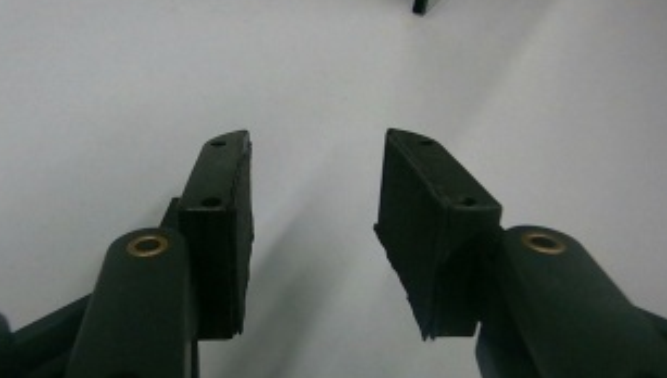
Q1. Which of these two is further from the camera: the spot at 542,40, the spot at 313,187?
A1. spot at 542,40

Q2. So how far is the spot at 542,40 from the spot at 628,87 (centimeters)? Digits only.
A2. 4.0

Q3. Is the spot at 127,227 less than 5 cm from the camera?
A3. nope

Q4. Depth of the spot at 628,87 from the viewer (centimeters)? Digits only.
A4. 20.9

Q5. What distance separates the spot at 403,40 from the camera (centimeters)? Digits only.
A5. 18.6

